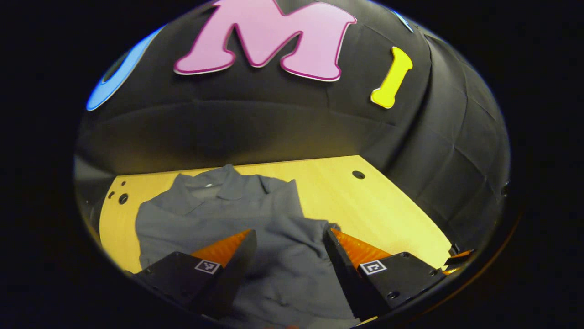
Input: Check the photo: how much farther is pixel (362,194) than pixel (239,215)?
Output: 119 millimetres
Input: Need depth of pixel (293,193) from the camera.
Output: 349 millimetres
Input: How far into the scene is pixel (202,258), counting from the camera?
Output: 70 millimetres
